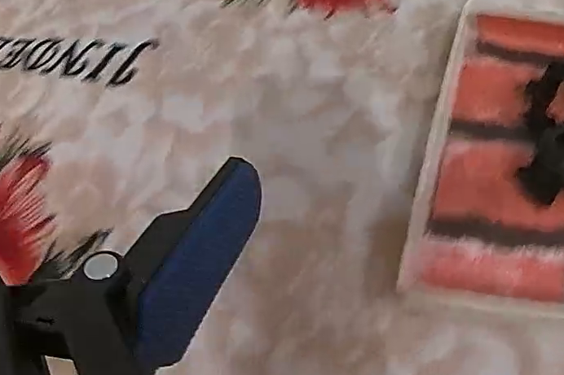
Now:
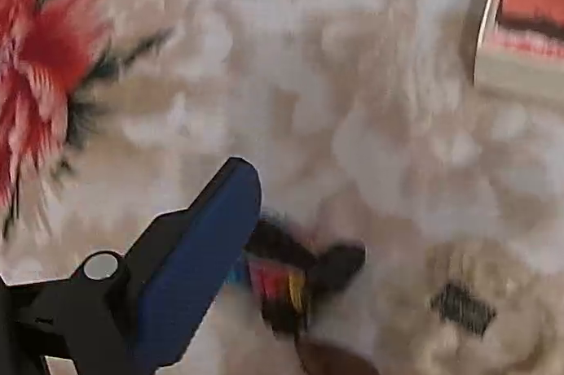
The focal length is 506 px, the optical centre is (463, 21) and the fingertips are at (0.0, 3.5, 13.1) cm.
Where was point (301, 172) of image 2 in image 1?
out of view
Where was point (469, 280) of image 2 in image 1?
out of view
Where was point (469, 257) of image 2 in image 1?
out of view
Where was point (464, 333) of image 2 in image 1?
out of view
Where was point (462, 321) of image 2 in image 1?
out of view
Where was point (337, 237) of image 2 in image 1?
out of view
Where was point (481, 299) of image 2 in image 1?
out of view
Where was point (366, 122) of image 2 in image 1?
[297, 349]
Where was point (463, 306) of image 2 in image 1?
out of view
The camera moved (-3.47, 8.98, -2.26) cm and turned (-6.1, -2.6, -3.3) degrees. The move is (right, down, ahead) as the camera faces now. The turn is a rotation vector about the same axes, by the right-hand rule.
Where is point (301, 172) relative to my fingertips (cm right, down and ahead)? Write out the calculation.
Same point in image 1: out of view, so can't triangulate
Estimated depth ~ 23.3 cm
Right of the camera ~ -8.0 cm
Down from the camera ~ 7.5 cm
From the fingertips = (right, down, depth) - fingertips = (-8.0, 7.5, 23.3) - (0.0, 3.5, 13.1) = (-8.0, 4.0, 10.2) cm
Between the fingers? no
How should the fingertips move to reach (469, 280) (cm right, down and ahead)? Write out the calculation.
Same point in image 1: out of view, so can't triangulate
Estimated depth ~ 18.8 cm
Right of the camera ~ 0.2 cm
Down from the camera ~ 10.7 cm
From the fingertips = (right, down, depth) - fingertips = (0.2, 10.7, 18.8) - (0.0, 3.5, 13.1) = (0.2, 7.2, 5.7) cm
Between the fingers? no
